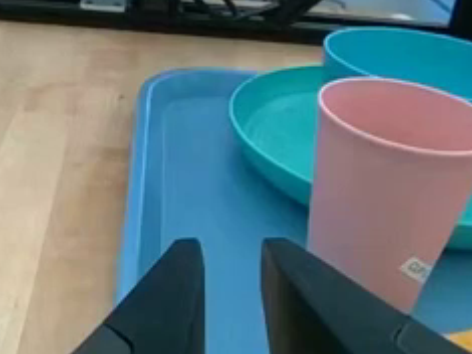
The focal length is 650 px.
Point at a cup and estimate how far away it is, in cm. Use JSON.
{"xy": [438, 131], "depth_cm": 32.5}
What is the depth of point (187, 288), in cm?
8.4
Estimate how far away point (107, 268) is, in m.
0.366
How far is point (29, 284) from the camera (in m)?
0.348
